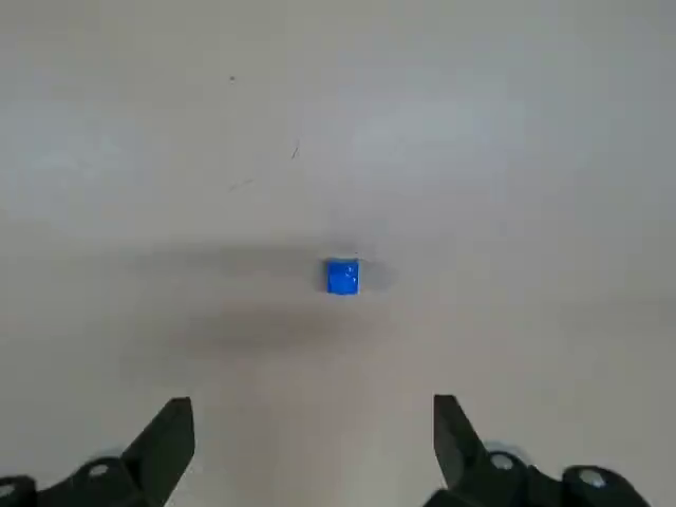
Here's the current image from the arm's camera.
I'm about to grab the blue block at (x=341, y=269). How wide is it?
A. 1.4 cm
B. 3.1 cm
B. 3.1 cm
